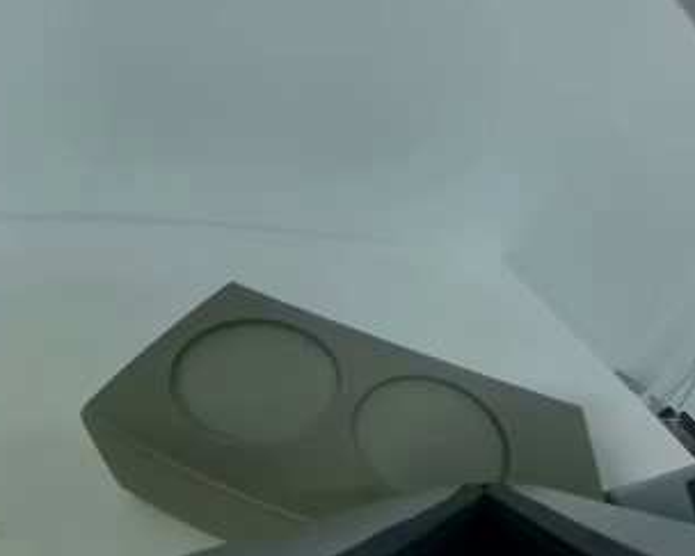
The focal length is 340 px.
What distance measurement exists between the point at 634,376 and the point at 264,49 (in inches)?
63.53

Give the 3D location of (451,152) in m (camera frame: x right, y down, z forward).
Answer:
(0.132, -0.176, 0.451)

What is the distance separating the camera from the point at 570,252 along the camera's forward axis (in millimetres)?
604

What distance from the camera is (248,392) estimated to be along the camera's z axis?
0.559ft

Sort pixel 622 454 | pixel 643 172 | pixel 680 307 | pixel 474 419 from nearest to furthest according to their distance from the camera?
1. pixel 474 419
2. pixel 622 454
3. pixel 643 172
4. pixel 680 307

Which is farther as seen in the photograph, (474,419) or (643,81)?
(643,81)

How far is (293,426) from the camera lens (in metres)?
0.157

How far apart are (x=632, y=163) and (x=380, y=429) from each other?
68.9 centimetres

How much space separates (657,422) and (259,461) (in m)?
0.411

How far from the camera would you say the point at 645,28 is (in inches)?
13.98

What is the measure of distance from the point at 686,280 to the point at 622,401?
99.1 cm

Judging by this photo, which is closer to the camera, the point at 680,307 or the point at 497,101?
the point at 497,101

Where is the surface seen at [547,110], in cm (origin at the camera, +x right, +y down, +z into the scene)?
(27.3, -26.1, 43.0)

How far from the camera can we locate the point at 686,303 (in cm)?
86.9

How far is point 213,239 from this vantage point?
1.366 feet

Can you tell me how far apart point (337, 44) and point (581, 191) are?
0.470 meters

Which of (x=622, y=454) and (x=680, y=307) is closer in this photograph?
(x=622, y=454)

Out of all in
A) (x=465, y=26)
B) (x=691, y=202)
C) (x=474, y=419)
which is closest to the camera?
(x=474, y=419)

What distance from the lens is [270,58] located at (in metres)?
0.360

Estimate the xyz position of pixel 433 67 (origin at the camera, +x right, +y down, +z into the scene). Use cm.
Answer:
(8.6, -25.8, 38.6)

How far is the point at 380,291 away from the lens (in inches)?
15.33

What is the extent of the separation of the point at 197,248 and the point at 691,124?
2.979 ft

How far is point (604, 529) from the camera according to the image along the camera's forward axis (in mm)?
47
